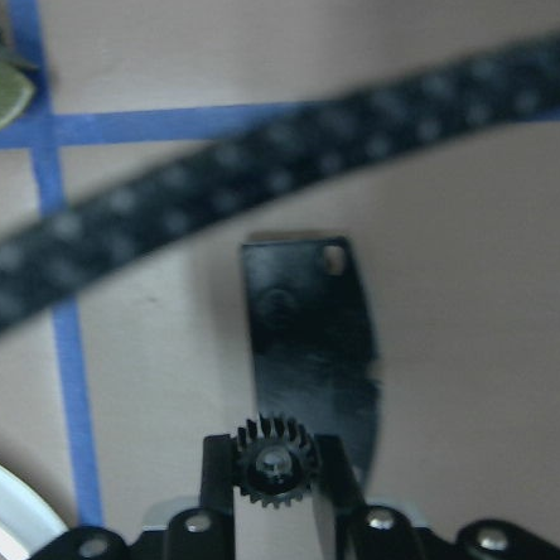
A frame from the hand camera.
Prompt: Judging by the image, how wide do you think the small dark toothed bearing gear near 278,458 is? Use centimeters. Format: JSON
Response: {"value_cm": 2.0}

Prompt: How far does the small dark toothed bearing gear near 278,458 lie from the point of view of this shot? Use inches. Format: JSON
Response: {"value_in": 5.7}

